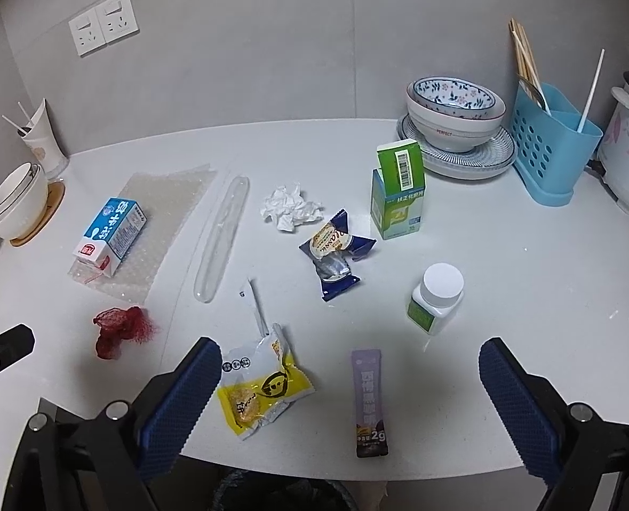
[request] I'm trying to tell which is farther from the camera, the spot at (78, 298) or the white-capped bottle. If something is missing from the image, reply 'N/A'.
[reply] spot at (78, 298)
[request] How far off is the spot at (150, 150) from the purple sachet at (369, 402) in m? Number only. If something is missing from the image, reply 'N/A'.
[reply] 0.616
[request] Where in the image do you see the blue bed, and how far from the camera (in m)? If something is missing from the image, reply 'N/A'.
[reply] N/A
[request] Okay, the spot at (162, 24) versus the spot at (458, 474): which one's closer to the camera?
[reply] spot at (458, 474)
[request] Point to a green box, then give the depth in m. If something is missing from the image, reply 'N/A'.
[reply] (398, 196), 0.335 metres
[request] Who's farther from the camera here, the spot at (175, 151) or the spot at (283, 394)?
[reply] spot at (175, 151)
[request] Find the yellow wrapper and give the pixel. If something is missing from the image, reply 'N/A'.
[reply] (262, 385)
